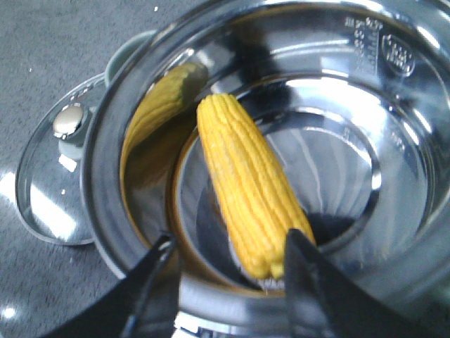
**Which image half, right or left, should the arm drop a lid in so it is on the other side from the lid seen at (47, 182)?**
right

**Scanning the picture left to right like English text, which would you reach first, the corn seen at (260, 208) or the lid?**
the lid

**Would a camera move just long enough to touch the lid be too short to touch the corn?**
no

